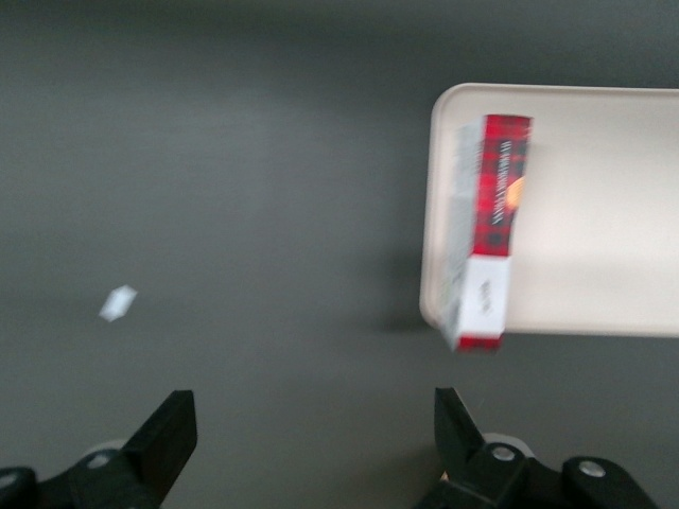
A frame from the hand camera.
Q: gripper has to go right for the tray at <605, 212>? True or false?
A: True.
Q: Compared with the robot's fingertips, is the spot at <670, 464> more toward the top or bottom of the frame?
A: Bottom.
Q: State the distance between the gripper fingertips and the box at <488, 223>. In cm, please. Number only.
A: 20.7
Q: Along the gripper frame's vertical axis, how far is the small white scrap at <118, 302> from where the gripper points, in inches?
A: down: 1.9
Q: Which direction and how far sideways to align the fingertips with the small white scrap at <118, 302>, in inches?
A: left: 9.6
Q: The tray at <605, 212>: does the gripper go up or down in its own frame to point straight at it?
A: up
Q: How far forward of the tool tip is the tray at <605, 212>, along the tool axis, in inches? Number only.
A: 11.5
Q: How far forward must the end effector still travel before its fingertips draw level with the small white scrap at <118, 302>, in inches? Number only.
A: 12.0
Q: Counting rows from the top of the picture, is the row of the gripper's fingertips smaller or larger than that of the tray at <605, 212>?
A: Larger.
